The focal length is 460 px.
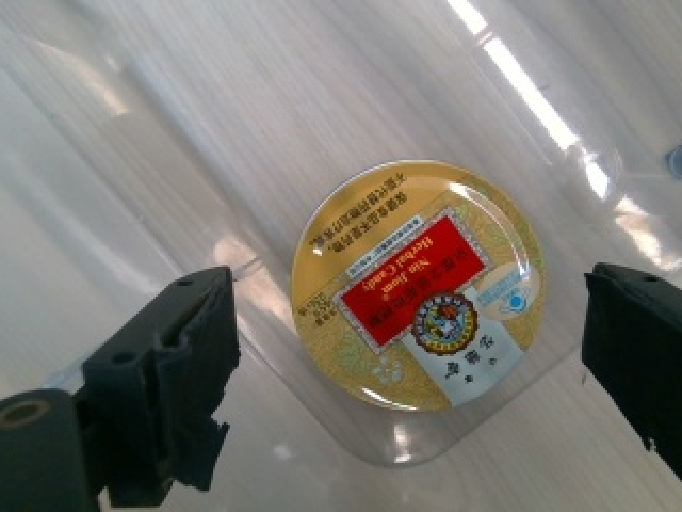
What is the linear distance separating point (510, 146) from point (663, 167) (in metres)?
0.051

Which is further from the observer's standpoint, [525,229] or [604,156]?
[604,156]

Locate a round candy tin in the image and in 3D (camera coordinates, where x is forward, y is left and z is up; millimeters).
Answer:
(416, 284), at (124, -21, -8)

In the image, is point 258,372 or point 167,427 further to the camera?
point 258,372

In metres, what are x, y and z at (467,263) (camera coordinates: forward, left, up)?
(0.123, -0.034, -0.002)

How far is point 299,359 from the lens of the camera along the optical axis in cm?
15.6

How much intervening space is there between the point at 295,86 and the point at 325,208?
47mm

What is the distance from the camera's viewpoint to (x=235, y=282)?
15.4cm

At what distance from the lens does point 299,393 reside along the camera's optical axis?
15.7 centimetres

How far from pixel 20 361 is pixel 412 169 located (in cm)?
14.4

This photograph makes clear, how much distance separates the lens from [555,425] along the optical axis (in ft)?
0.505

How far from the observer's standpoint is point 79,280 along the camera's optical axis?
157 mm

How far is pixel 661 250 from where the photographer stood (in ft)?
0.477

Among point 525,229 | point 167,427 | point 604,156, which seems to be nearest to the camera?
point 167,427

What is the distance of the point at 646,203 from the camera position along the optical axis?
144mm

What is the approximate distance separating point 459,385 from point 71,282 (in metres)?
0.127

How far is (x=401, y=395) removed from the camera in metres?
0.128

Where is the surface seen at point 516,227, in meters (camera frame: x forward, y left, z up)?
(0.122, -0.047, 0.008)
